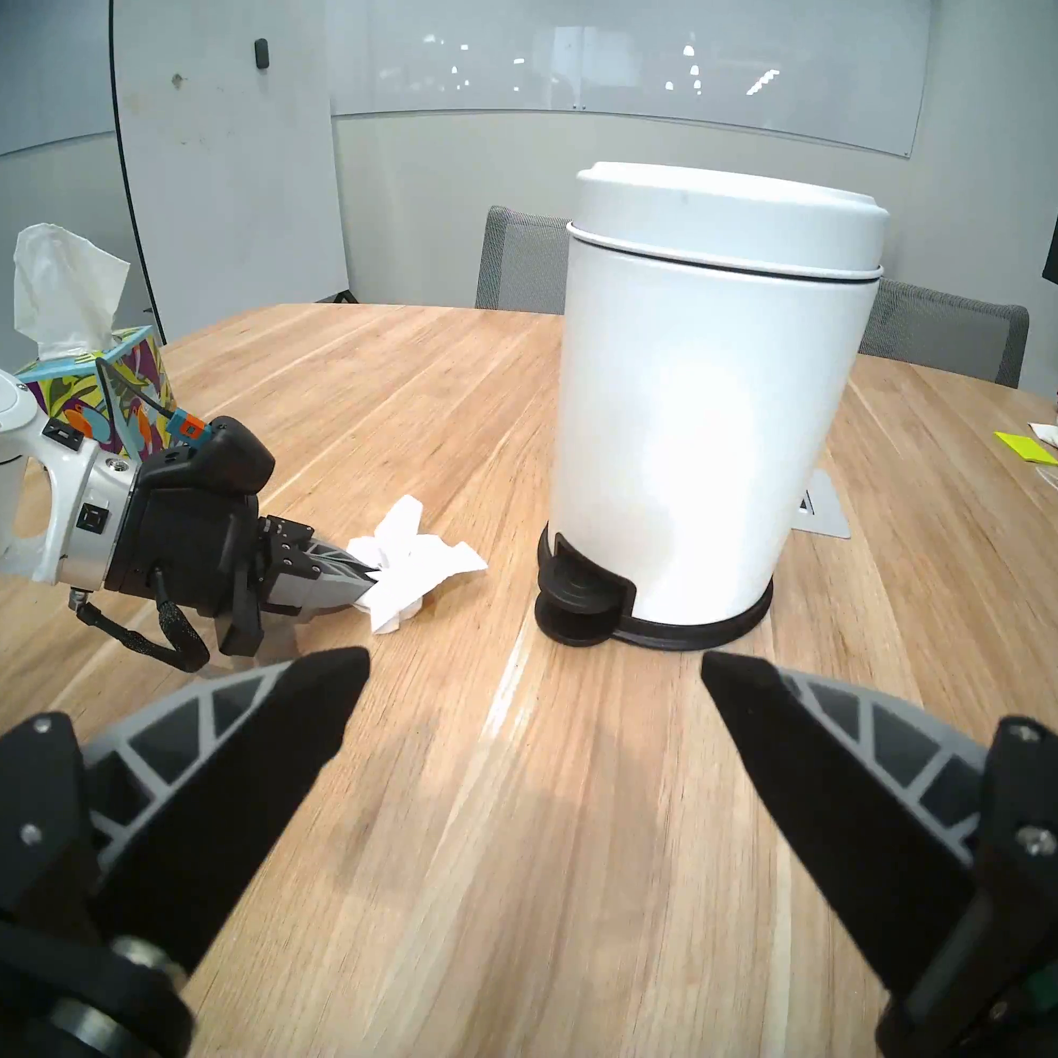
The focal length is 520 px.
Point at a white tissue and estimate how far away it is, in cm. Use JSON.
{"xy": [69, 284], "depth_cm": 38.1}
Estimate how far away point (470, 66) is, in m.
2.14
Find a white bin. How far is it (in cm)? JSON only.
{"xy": [718, 299], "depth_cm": 21.5}
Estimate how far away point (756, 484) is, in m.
0.27
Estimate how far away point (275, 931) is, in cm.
19.6
